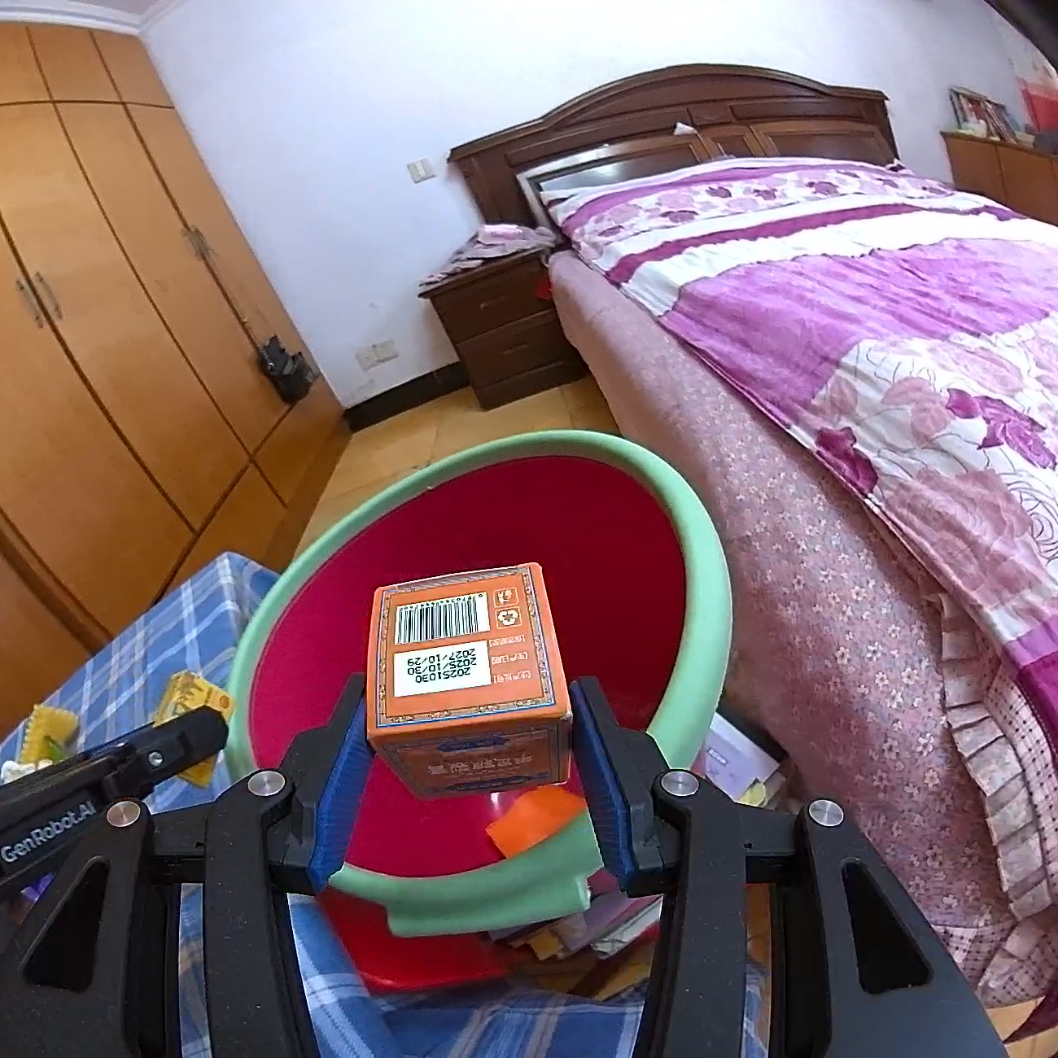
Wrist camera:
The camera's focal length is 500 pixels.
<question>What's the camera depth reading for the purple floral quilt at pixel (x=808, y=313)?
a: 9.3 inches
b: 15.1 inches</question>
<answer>b: 15.1 inches</answer>
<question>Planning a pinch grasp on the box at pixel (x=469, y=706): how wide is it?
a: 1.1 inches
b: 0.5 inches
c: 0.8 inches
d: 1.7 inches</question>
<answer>d: 1.7 inches</answer>
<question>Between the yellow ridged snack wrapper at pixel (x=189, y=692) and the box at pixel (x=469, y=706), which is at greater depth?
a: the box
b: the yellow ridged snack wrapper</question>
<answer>b: the yellow ridged snack wrapper</answer>
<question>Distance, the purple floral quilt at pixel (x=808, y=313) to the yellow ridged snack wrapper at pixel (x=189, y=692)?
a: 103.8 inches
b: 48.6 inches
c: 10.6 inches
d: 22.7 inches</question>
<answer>d: 22.7 inches</answer>
